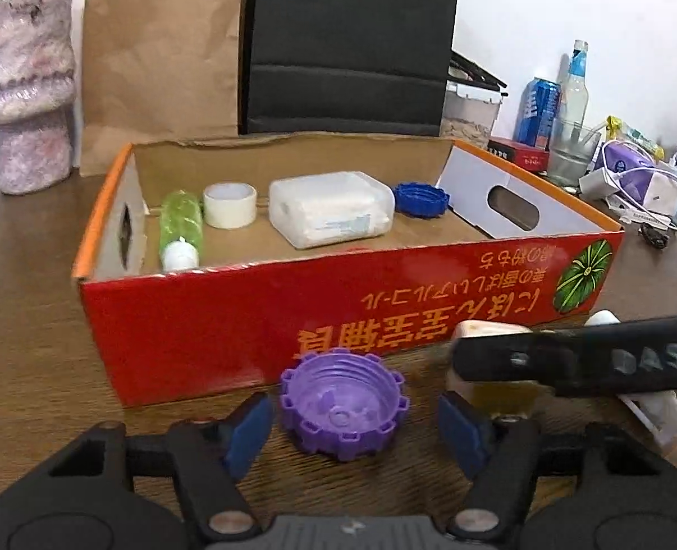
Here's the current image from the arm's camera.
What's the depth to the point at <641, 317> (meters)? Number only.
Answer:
0.282
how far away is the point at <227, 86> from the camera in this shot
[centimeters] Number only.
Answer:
44.9
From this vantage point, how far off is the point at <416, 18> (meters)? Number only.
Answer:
0.441
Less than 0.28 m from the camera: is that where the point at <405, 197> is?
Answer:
no
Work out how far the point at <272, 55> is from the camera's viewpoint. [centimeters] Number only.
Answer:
42.3
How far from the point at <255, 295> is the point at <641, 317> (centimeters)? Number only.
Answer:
31.1
